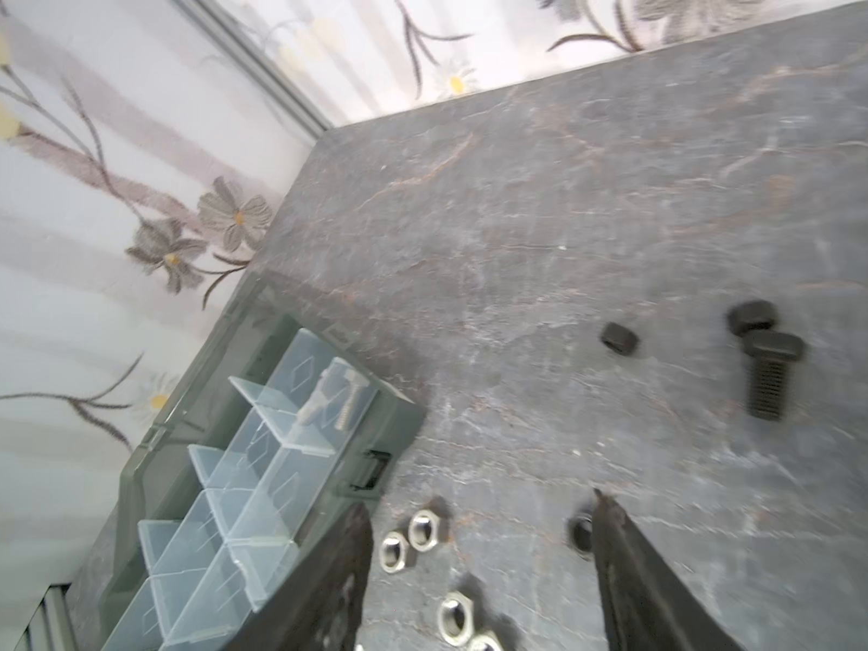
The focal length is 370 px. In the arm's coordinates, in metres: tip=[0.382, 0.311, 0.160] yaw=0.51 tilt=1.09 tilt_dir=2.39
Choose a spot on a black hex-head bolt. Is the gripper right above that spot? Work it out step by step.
Black hex-head bolt: at (767, 375)
Going straight down, the gripper lands at: (612, 535)
Error right in the picture ≈ 0.092 m
Error up in the picture ≈ 0.063 m
Picture right, in the arm's axes = (cos(yaw), sin(yaw)) = (cos(0.51), sin(0.51)) = (0.873, 0.488)
Picture up, in the arm's axes = (-sin(yaw), cos(yaw)) = (-0.488, 0.873)
Move = error right · picture right + error up · picture up = 0.092 · (0.873, 0.488) + 0.063 · (-0.488, 0.873) = (0.050, 0.100) m
New position = tip + move = (0.382, 0.311) + (0.050, 0.100) = (0.432, 0.411) m
Distance to move = √(0.050² + 0.100²) = 0.112 m
Lined up (within 0.02 m)? 0.112 ≥ 0.02, so no
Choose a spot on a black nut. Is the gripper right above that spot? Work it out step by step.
Black nut: at (580, 532)
Going straight down, the gripper lands at: (612, 535)
Error right in the picture ≈ -0.017 m
Error up in the picture ≈ 0.001 m
Picture right, in the arm's axes = (cos(yaw), sin(yaw)) = (cos(0.51), sin(0.51)) = (0.873, 0.488)
Picture up, in the arm's axes = (-sin(yaw), cos(yaw)) = (-0.488, 0.873)
Move = error right · picture right + error up · picture up = -0.017 · (0.873, 0.488) + 0.001 · (-0.488, 0.873) = (-0.015, -0.007) m
New position = tip + move = (0.382, 0.311) + (-0.015, -0.007) = (0.367, 0.304) m
Distance to move = √((-0.015)² + (-0.007)²) = 0.017 m
Lined up (within 0.02 m)? 0.017 < 0.02, so yes
